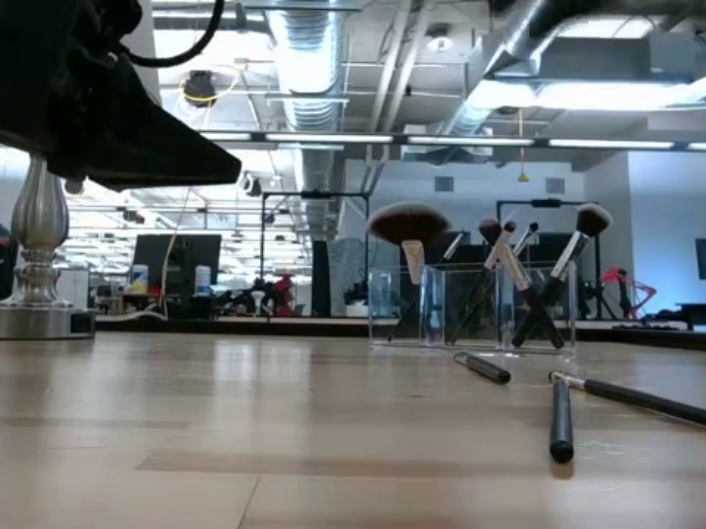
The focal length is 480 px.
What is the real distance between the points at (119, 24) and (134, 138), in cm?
8.2
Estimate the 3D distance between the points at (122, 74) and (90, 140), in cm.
3.5
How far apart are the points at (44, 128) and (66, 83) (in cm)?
2.7
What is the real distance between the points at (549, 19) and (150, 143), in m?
0.254
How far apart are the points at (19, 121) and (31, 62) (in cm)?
2.2
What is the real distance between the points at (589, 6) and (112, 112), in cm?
28.0
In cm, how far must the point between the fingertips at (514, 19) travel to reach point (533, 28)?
1.7
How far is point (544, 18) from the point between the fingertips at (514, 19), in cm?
2.0
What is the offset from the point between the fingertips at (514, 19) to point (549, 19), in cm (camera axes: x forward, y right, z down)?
-0.3, 2.1, 0.1
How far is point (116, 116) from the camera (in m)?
0.239
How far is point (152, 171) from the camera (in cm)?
24.8
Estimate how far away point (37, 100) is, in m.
0.174
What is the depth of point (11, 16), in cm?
17.1
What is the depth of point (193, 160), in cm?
25.7
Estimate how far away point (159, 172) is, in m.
0.250
